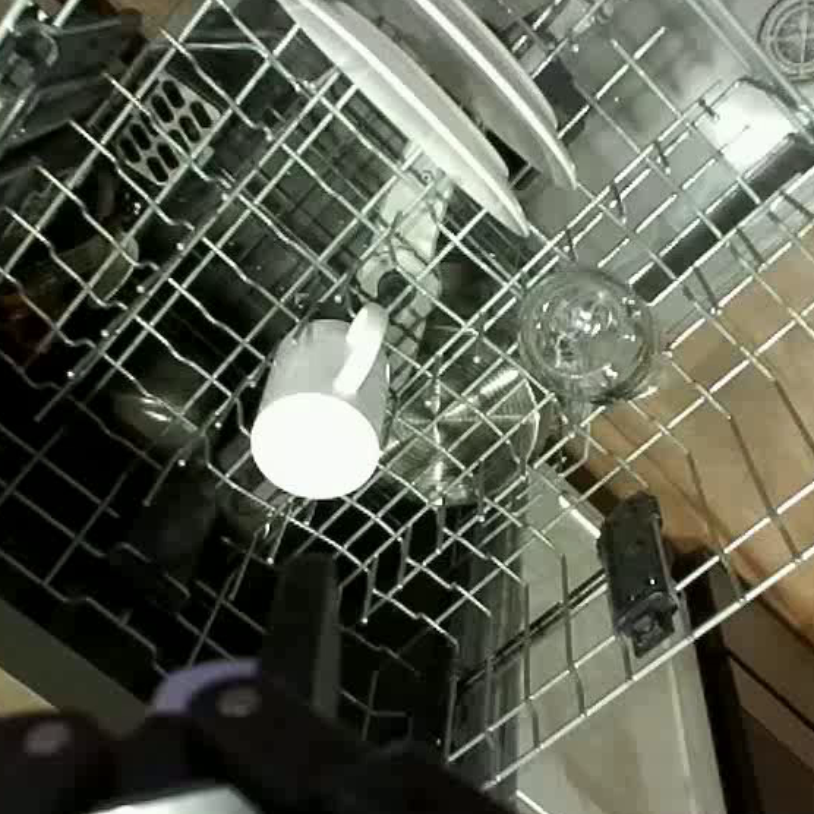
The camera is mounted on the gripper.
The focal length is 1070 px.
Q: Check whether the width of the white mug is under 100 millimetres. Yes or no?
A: yes
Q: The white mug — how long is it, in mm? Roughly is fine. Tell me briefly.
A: Roughly 123 millimetres.
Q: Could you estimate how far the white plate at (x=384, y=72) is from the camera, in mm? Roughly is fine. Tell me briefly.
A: Roughly 517 millimetres.
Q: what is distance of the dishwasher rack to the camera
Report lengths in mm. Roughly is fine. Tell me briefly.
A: Looks like 765 millimetres.
